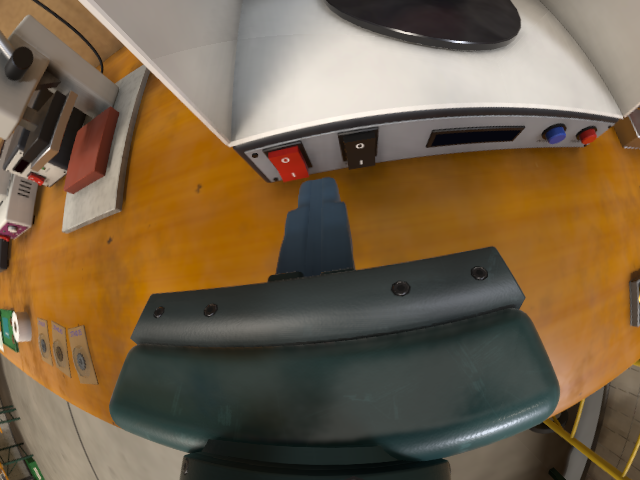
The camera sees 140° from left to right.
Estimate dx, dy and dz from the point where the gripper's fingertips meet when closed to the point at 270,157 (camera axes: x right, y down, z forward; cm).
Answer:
(-3.0, -2.2, -0.3)

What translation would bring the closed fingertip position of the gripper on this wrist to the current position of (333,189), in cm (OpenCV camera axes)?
(0.6, 0.1, -2.0)

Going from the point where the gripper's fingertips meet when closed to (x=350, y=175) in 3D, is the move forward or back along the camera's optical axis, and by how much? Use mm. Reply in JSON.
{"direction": "forward", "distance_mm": 49}

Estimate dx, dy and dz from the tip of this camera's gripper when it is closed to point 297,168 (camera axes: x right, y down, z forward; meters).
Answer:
(-0.015, -0.019, 0.014)

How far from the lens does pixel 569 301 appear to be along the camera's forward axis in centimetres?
15.0

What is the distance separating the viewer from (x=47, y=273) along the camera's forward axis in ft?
0.86

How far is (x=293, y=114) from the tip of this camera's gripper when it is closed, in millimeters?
48

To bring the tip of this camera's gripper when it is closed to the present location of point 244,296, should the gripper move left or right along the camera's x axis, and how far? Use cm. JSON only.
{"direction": "left", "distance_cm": 2.1}

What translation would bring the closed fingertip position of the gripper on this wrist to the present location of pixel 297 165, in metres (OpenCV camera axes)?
(-0.015, -0.021, 0.011)

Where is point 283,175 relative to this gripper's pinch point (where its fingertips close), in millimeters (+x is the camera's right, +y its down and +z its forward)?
(-25, -16, 19)

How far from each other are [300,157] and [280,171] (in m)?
0.02

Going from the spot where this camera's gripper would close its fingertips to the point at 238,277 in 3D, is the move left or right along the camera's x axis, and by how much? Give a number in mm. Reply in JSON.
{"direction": "left", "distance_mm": 66}

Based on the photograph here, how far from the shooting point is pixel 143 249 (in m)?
0.22

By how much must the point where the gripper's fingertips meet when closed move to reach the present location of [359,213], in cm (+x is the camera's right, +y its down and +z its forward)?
(2.9, 0.7, 4.3)

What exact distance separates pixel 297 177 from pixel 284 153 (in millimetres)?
28

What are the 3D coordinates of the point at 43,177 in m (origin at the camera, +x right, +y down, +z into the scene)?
(-0.449, -0.101, 0.246)

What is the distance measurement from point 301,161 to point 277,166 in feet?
0.05

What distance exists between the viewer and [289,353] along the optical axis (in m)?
0.05

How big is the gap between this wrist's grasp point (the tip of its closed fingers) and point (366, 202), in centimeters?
5.6

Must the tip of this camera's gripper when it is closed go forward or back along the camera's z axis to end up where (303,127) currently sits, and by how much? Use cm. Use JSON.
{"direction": "back", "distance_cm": 1.8}
